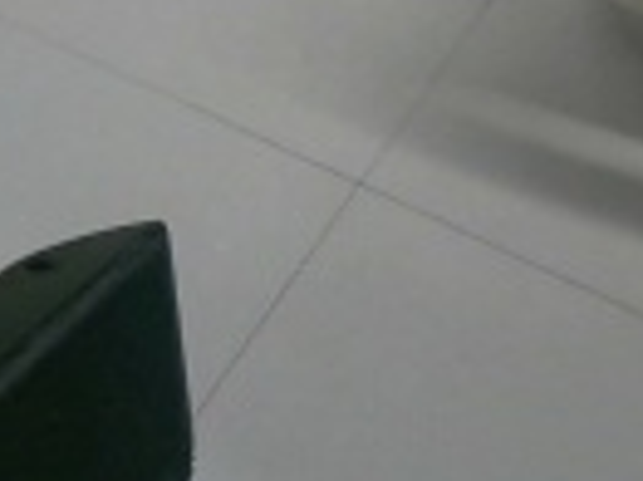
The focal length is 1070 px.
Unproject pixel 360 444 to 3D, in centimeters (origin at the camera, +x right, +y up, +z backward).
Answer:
(0.7, -3.2, -17.2)

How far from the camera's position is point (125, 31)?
225 millimetres

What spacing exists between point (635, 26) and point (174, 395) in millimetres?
131

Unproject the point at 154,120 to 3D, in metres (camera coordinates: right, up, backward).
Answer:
(-0.030, 0.023, -0.213)

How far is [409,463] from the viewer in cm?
16.8

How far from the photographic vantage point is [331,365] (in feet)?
0.590

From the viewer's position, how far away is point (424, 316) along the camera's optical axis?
0.179 meters

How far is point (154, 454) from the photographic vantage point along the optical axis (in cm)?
9.2

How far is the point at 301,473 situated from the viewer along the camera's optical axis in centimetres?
17.3

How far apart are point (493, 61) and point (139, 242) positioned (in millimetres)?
120

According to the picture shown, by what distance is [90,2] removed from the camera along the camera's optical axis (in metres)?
0.231

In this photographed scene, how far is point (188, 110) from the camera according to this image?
212 millimetres

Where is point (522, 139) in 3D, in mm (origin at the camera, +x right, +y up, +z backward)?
(36, 18, -189)

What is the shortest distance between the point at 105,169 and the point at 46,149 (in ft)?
0.044

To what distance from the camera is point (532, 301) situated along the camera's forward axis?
17.4cm
